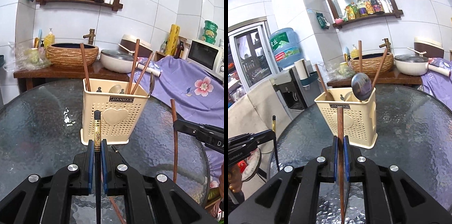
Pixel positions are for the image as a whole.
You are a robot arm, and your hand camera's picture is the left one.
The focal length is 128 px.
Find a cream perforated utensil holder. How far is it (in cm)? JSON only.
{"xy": [115, 113], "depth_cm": 27.6}
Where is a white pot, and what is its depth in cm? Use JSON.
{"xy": [117, 61], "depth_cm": 80.1}
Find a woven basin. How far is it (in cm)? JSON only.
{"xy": [72, 54], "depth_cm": 73.3}
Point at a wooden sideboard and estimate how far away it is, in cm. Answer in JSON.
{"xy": [57, 72], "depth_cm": 74.7}
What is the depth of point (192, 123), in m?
0.15
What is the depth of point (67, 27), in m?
0.96
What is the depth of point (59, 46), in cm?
94.3
